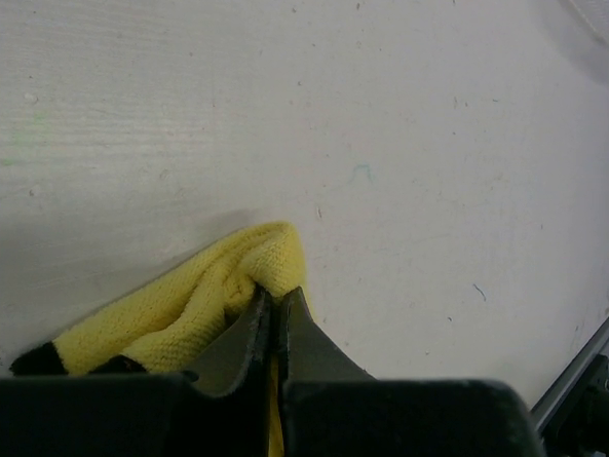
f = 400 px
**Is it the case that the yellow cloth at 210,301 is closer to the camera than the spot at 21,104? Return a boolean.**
false

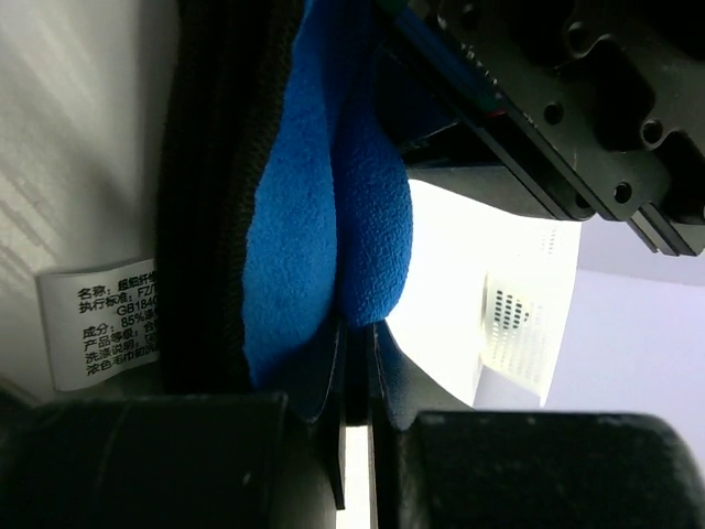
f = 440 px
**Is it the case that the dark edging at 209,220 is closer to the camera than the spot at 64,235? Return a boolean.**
false

